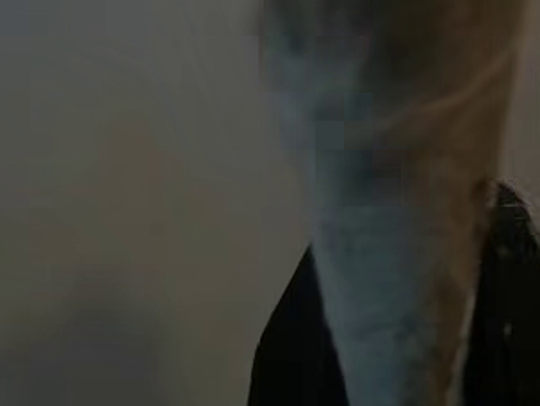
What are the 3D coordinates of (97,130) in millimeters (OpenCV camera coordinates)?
(-79, -34, 350)

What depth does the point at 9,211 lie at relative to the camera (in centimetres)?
35.8

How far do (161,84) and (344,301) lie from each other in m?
0.296

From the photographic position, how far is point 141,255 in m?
0.418

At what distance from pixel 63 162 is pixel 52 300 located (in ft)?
0.298

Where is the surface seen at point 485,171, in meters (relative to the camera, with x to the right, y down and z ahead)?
(0.018, -0.002, 0.059)

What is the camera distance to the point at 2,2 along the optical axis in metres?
0.289

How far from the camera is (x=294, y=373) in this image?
7.1 centimetres

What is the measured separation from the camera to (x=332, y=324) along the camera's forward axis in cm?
6.9

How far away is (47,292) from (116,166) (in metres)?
0.083

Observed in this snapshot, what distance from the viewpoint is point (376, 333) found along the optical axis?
6.5cm

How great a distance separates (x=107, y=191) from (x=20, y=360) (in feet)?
0.380

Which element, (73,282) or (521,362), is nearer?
(521,362)

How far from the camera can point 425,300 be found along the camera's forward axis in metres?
0.063

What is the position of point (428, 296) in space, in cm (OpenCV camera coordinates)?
(1.4, 0.8, 6.3)

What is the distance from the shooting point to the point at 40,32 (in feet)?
0.998

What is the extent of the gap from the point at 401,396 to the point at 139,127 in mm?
307

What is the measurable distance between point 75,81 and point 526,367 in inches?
11.43

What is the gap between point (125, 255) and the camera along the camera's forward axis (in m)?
0.413
